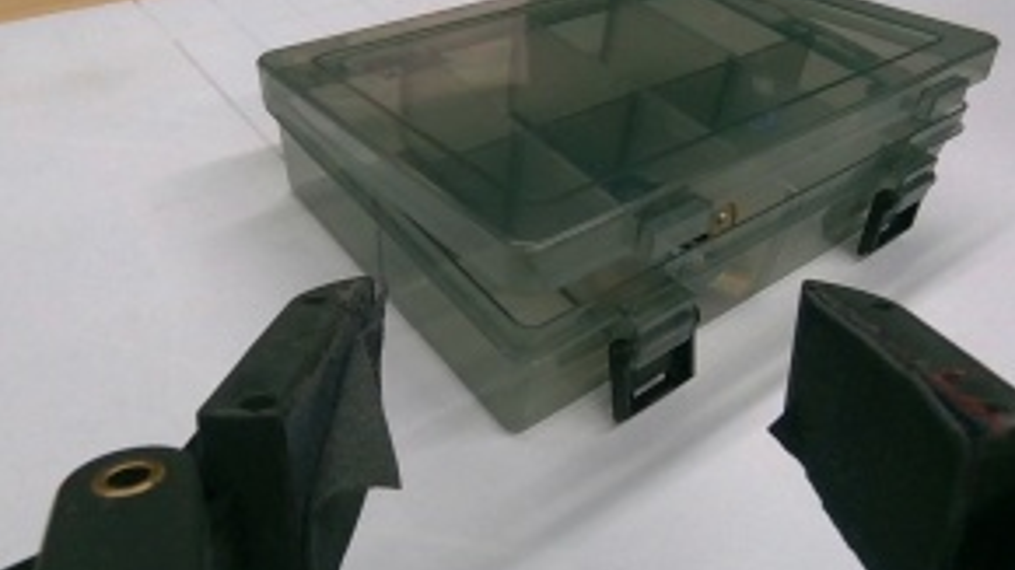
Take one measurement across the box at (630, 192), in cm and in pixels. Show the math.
True size ≈ 20.4 cm
Opposite edges: (354, 255), (961, 117)
Size in pixels = √((961 − 354)² + (255 − 117)²) = 622 px
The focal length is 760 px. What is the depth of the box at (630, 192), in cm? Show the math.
Distance from the camera = focal length × true size ÷ size in pixels = 760 × 20.4 ÷ 622 = 24.9 cm
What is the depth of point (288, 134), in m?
0.237
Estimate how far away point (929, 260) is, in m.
0.261
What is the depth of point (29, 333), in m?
0.204
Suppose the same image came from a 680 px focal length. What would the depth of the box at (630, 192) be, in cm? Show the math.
Distance from the camera = focal length × true size ÷ size in pixels = 680 × 20.4 ÷ 622 = 22.3 cm
